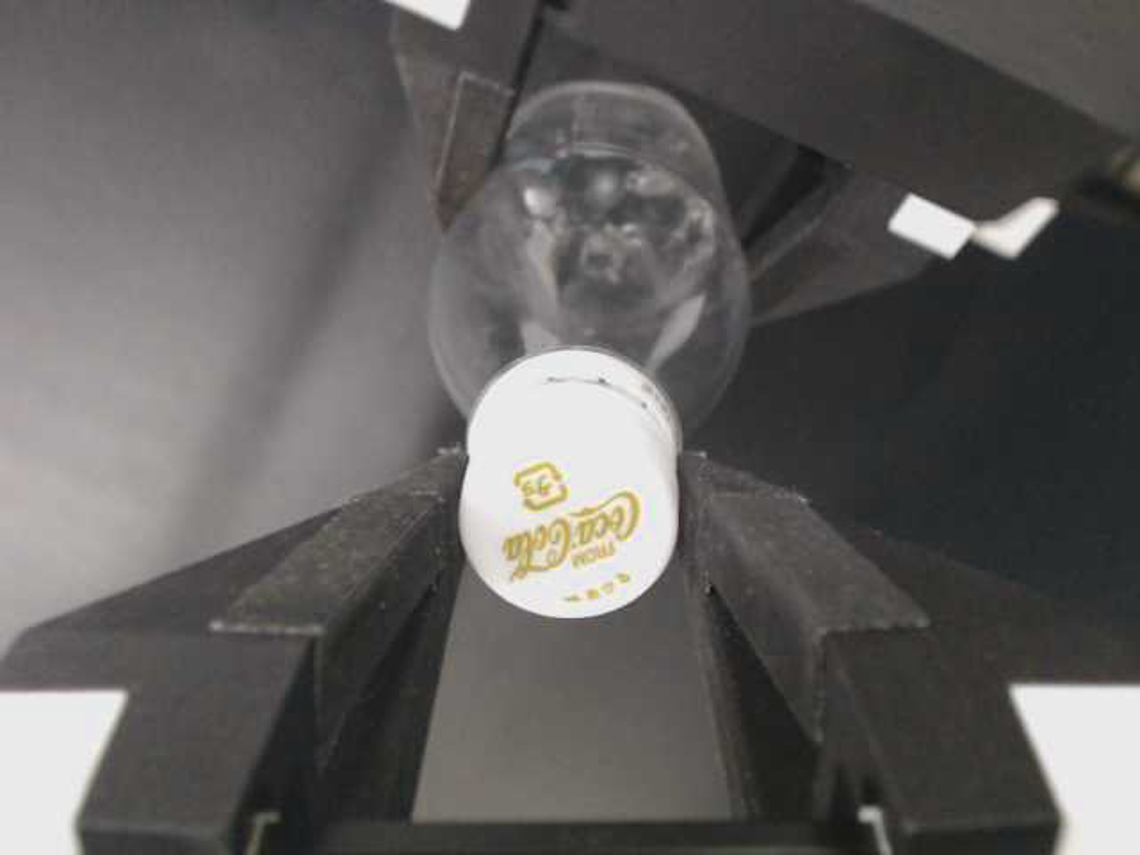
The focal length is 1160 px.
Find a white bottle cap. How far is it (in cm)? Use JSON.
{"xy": [567, 503], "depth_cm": 14.8}
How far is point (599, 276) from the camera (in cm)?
19.7
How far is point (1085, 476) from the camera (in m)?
0.367
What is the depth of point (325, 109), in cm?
32.3
